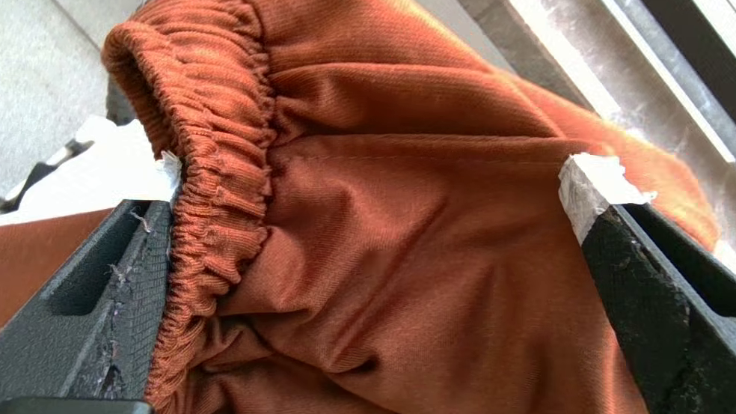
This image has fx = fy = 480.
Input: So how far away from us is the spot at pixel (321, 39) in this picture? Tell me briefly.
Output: Estimated at 13.1 cm.
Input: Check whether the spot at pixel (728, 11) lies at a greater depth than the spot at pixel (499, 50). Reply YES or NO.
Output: NO
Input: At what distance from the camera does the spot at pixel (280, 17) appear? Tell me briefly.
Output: Somewhere near 13.2 cm.
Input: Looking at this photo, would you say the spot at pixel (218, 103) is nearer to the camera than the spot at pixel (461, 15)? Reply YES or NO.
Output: YES
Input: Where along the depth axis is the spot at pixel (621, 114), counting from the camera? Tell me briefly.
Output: Roughly 39.5 cm.
